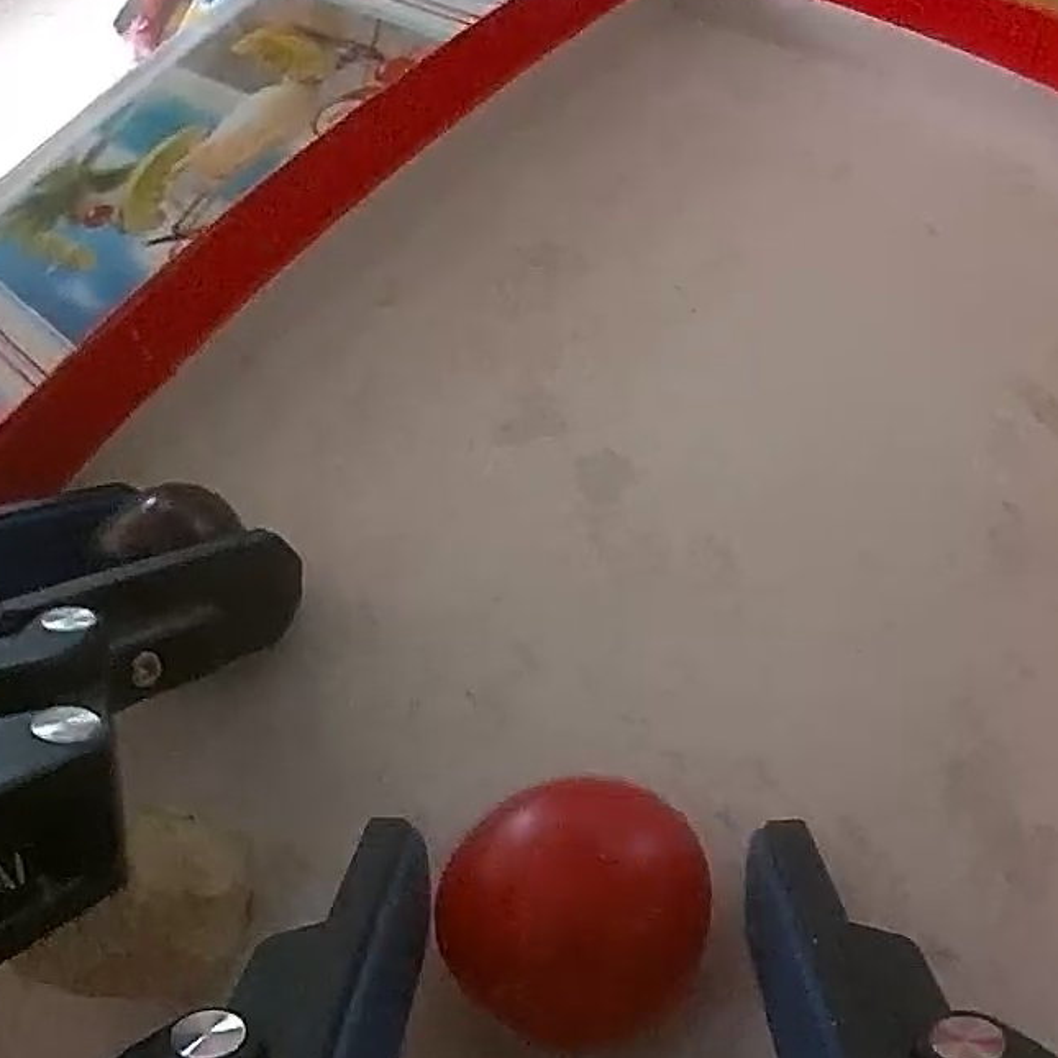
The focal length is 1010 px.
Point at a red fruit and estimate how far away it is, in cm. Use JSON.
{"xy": [578, 893], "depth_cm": 10.5}
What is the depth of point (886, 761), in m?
0.129
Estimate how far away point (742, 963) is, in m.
0.121
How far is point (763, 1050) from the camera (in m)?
0.115
